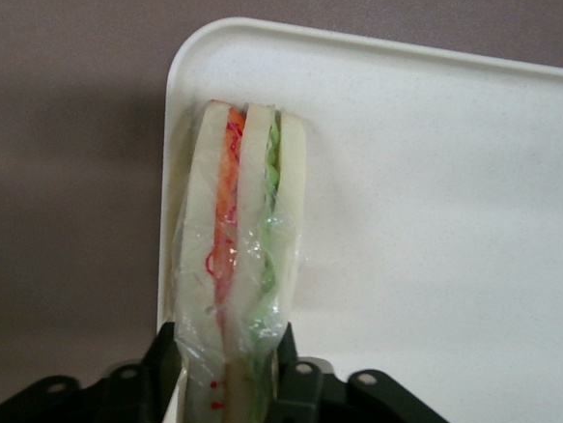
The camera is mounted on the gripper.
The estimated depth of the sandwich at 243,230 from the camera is 13.8 cm.
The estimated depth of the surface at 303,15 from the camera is 17.8 cm.
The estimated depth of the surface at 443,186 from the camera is 20.3 cm.
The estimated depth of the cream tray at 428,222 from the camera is 20.9 cm.
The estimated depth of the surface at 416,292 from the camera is 22.2 cm.
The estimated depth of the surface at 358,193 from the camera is 20.3 cm.
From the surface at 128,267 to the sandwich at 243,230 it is 11.0 cm.
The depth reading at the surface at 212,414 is 12.7 cm.
